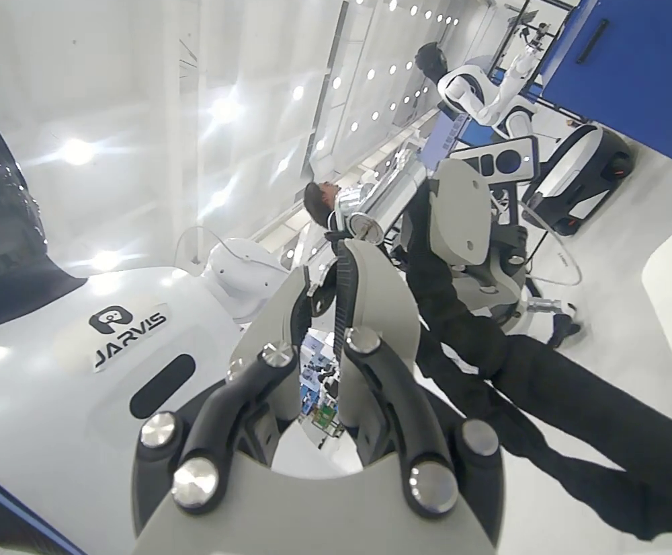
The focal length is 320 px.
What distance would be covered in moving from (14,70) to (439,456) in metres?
3.958

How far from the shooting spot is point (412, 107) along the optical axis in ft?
21.750

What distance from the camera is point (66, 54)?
8.066 ft

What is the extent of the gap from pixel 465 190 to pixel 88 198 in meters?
4.209

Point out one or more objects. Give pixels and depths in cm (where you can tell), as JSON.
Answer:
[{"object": "small silver key", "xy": [364, 225], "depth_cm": 14.9}, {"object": "lock", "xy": [391, 184]}]

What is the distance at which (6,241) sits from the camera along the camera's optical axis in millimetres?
295

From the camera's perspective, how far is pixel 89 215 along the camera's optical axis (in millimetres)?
3285

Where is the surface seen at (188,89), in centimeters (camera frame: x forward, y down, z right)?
(343.7, -221.1, -170.9)

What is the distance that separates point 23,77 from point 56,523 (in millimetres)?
3805

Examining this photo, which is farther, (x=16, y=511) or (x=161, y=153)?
(x=161, y=153)

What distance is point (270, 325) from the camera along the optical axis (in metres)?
0.100

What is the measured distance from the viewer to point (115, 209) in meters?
3.501

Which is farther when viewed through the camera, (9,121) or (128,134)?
(128,134)

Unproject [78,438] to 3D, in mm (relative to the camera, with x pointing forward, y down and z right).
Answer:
(228, 127, -200)

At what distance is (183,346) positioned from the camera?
32.3 cm

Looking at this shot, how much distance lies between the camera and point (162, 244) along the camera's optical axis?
13.779ft

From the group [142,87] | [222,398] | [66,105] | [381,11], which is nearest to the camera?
[222,398]

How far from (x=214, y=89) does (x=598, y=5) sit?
3.870 metres
